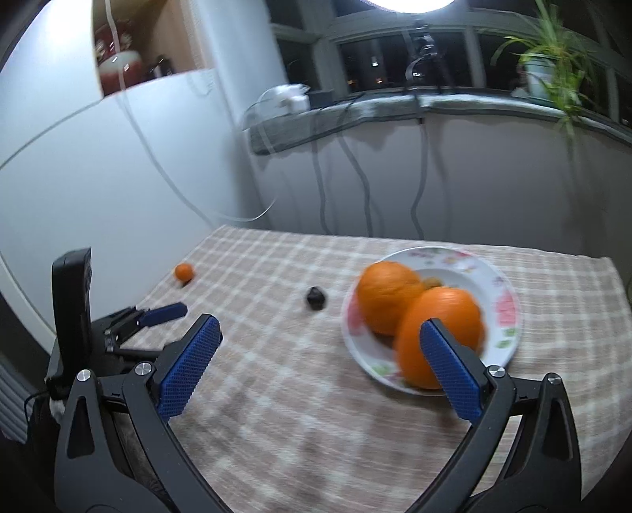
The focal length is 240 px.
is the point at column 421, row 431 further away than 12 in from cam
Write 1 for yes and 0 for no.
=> 0
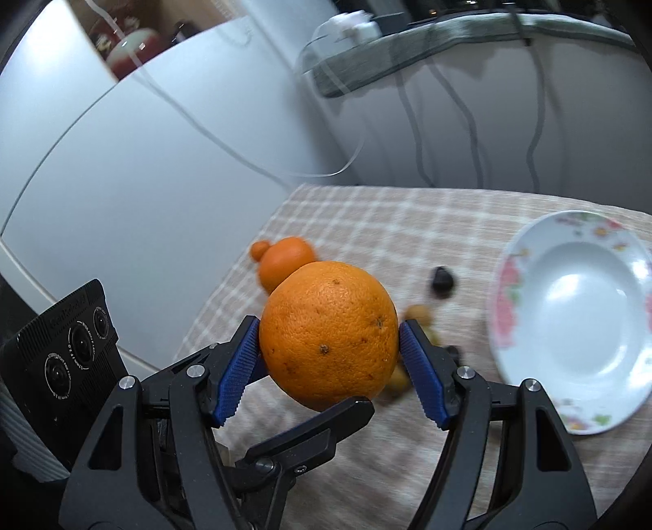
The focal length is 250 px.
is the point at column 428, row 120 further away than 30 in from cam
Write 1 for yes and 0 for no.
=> 0
